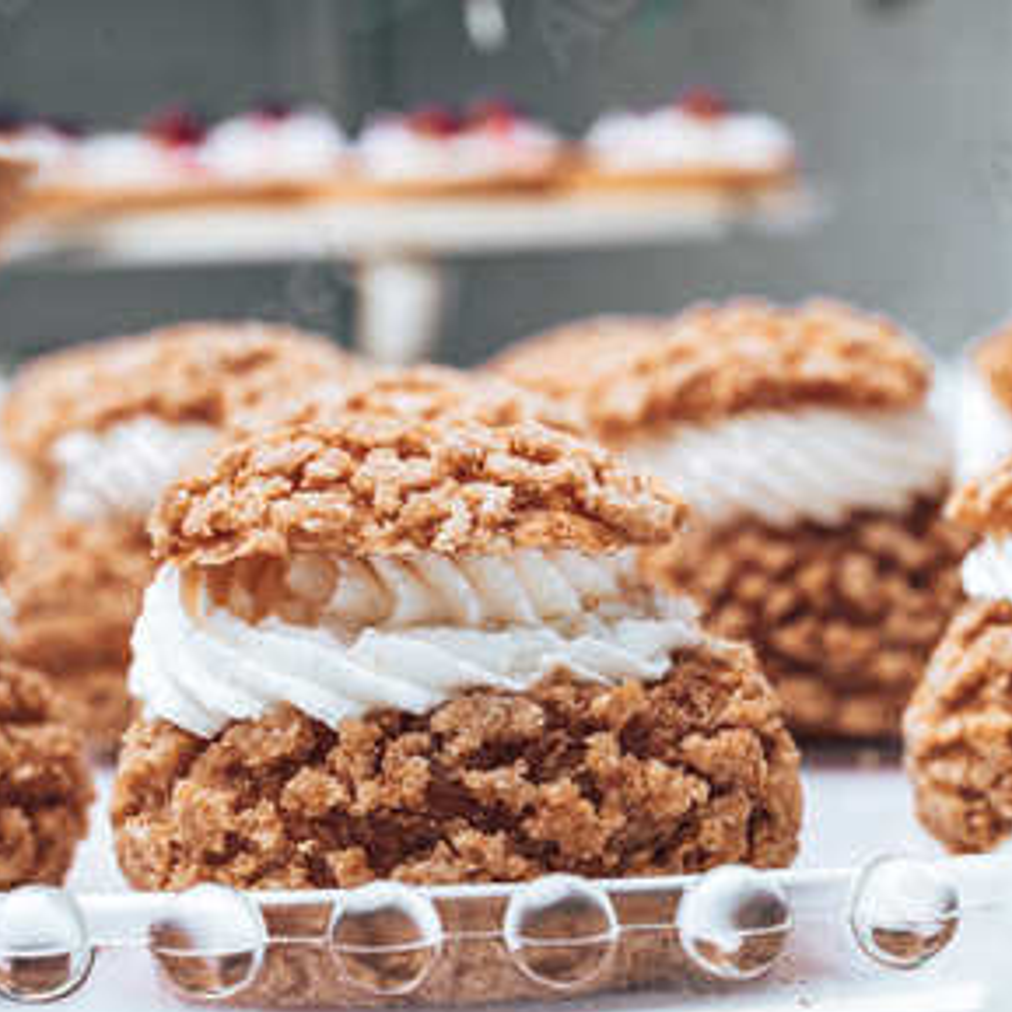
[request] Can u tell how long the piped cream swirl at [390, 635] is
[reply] 5.3 centimetres or so.
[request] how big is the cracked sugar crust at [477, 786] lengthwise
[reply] It's about 6.4 centimetres long.
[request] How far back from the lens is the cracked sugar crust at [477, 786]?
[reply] The depth is 29.1 centimetres.
